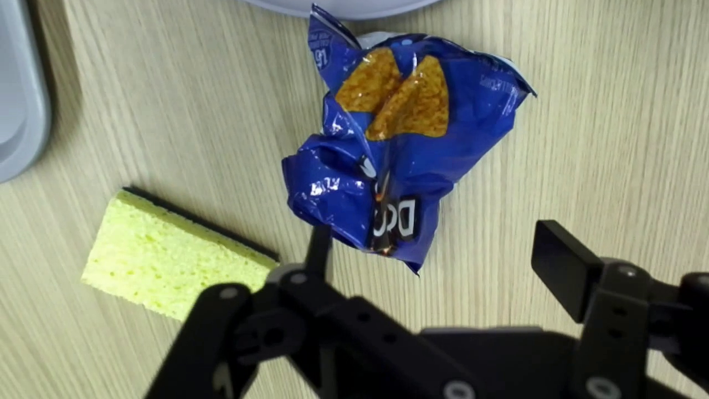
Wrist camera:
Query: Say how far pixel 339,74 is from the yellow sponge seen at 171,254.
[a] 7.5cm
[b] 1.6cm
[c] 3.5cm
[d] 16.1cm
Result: d
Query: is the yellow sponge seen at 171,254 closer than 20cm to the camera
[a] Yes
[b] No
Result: b
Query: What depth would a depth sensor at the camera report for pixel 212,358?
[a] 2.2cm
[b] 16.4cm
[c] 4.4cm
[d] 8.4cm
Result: d
